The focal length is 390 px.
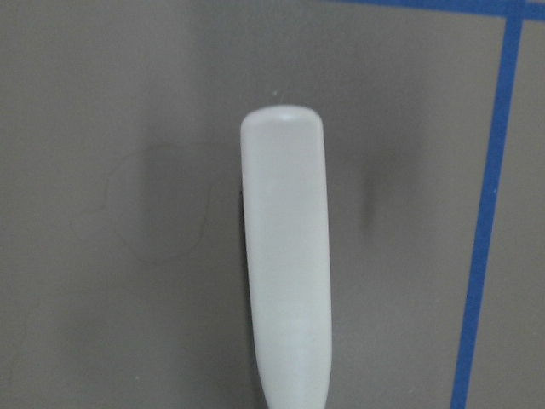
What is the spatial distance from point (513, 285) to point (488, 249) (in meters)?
0.029

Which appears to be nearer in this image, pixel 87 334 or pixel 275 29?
pixel 275 29

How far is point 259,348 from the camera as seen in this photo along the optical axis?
0.191 meters

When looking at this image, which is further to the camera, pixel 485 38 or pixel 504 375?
pixel 504 375

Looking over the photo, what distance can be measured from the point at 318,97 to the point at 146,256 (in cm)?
13.8

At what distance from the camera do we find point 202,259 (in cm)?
23.7

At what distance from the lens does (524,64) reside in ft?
0.741

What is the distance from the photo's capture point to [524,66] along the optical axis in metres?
0.226

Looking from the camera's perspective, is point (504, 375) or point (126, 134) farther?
point (504, 375)

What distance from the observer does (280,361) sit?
0.612 ft

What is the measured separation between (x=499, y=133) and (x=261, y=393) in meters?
0.214

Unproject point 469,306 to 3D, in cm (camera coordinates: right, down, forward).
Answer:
(12.1, 6.4, 24.4)

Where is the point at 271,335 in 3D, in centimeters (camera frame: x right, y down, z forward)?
(-0.1, 6.2, 18.6)

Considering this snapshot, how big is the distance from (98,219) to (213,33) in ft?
0.413

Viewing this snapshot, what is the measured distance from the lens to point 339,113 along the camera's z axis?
22.8 centimetres

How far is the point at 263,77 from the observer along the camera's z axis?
0.224 metres

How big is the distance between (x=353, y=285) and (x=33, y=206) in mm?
196

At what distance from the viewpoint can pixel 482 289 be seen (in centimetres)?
24.3

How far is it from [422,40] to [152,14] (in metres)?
0.153

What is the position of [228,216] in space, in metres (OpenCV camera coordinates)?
(-0.027, 0.008, 0.234)

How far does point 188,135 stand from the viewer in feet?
0.746
